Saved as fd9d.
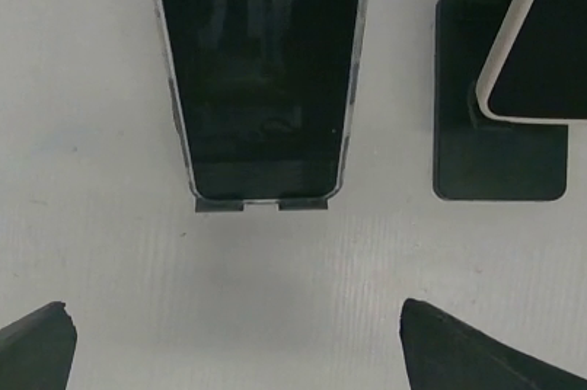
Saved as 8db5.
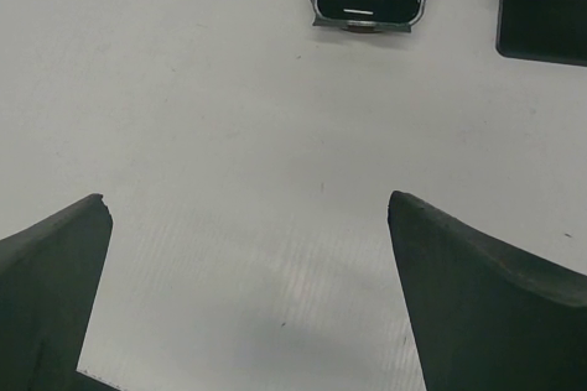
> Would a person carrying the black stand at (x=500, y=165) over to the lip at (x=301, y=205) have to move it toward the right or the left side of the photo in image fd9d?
Left
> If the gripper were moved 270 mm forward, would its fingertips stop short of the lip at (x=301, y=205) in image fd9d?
No
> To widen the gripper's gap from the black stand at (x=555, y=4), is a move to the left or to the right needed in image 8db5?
Left
